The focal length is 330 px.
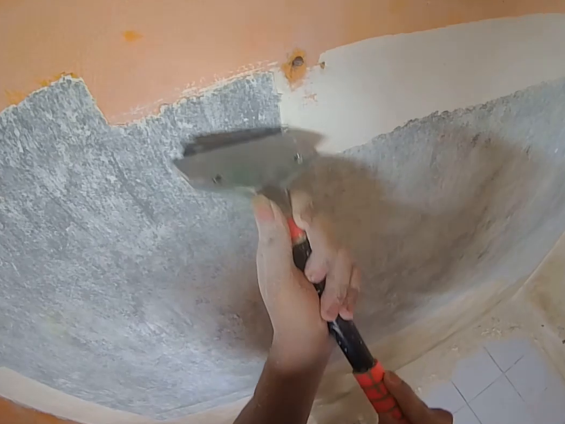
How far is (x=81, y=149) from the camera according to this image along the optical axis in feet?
0.657

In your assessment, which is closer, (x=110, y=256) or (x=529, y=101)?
(x=110, y=256)

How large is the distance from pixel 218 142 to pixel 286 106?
58 mm

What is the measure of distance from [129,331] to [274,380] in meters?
0.235

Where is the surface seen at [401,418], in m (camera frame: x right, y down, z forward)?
(0.095, 0.175, 0.226)

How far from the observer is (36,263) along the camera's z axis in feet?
0.828

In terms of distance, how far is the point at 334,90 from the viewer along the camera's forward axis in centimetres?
24.5

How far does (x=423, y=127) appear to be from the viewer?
0.309 m

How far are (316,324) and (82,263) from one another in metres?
0.225

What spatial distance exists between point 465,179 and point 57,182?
18.98 inches

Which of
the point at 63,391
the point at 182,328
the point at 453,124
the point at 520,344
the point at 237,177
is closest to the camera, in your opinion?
the point at 237,177

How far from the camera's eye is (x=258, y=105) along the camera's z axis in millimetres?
233

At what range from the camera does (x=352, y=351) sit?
23.9 cm

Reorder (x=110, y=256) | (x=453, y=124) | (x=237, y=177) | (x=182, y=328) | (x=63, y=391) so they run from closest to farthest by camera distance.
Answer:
(x=237, y=177) → (x=110, y=256) → (x=453, y=124) → (x=182, y=328) → (x=63, y=391)

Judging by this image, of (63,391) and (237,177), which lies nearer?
(237,177)

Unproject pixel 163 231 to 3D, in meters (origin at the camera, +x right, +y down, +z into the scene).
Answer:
(-0.107, 0.018, 0.288)

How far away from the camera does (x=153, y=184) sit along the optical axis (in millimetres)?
247

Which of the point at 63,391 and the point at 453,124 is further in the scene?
the point at 63,391

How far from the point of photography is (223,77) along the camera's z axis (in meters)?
0.208

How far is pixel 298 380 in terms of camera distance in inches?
10.45

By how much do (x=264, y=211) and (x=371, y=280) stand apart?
14.33 inches

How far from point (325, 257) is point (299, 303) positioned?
1.42 inches

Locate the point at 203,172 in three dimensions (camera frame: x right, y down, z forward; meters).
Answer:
(-0.054, -0.026, 0.220)
